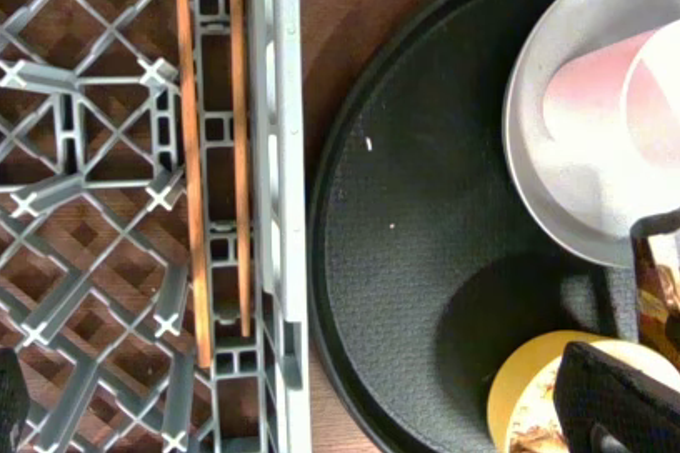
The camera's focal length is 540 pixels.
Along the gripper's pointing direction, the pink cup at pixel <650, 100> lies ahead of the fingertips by 17.9 centimeters.
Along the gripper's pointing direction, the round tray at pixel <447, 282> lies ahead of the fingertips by 20.8 centimeters.
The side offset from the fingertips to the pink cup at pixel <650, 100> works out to 17.1 centimeters to the right.
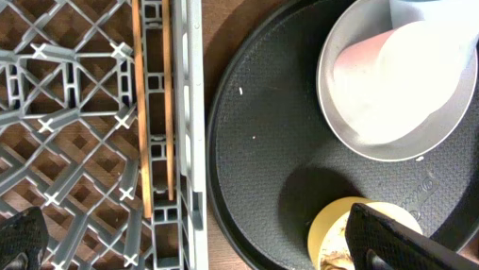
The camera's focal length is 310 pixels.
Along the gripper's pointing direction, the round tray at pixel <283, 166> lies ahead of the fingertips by 20.9 centimeters.
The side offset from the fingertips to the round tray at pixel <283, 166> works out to 9.4 centimeters to the right.
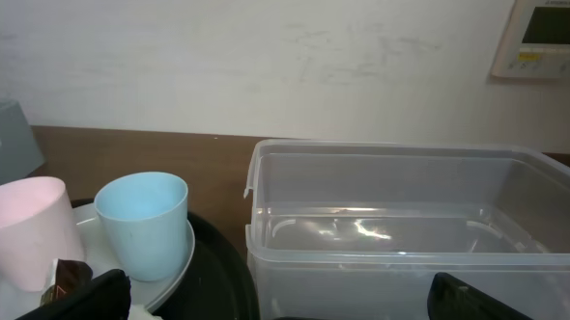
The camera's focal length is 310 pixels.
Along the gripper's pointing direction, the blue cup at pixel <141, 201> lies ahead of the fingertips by 18.9 centimeters.
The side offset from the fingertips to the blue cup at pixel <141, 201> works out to 13.2 centimeters to the left.
